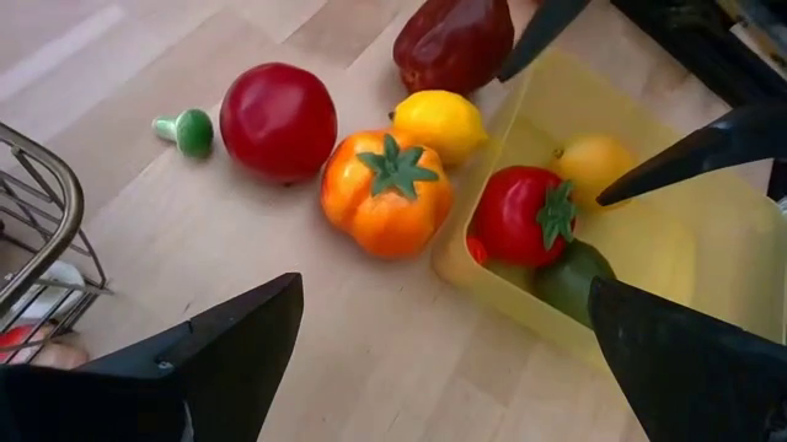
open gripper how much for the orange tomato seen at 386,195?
Around 7.6 centimeters across.
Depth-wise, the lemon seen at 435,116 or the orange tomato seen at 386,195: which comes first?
the orange tomato
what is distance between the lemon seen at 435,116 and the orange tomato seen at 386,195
My estimate is 8.0 centimeters.
